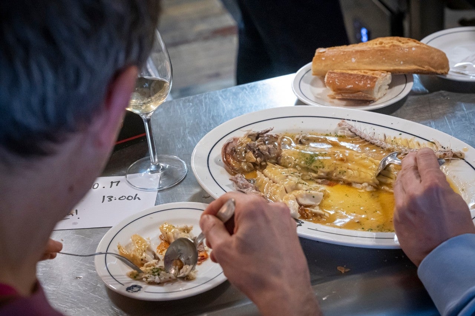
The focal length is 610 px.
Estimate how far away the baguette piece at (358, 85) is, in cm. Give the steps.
Edge pixels: (324, 79), (390, 83)
True size ≈ 9.3 cm
Apparent size = √((390 − 324)² + (83 − 79)²) = 66 px
Depth = focal length × true size ÷ apparent size = 610 × 9.3 ÷ 66 = 86.0 cm
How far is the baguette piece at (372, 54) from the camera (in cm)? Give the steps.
Edge pixels: (312, 59), (447, 58)
True size ≈ 19.8 cm
Apparent size = √((447 − 312)² + (59 − 58)²) = 135 px
Depth = focal length × true size ÷ apparent size = 610 × 19.8 ÷ 135 = 89.5 cm
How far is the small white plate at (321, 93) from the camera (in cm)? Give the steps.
Edge pixels: (292, 81), (407, 94)
True size ≈ 16.7 cm
Apparent size = √((407 − 292)² + (94 − 81)²) = 116 px
Depth = focal length × true size ÷ apparent size = 610 × 16.7 ÷ 116 = 87.8 cm
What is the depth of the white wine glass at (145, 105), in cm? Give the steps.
Edge pixels: (156, 31), (155, 190)
True size ≈ 18.7 cm
Apparent size = √((156 − 155)² + (190 − 31)²) = 159 px
Depth = focal length × true size ÷ apparent size = 610 × 18.7 ÷ 159 = 71.7 cm
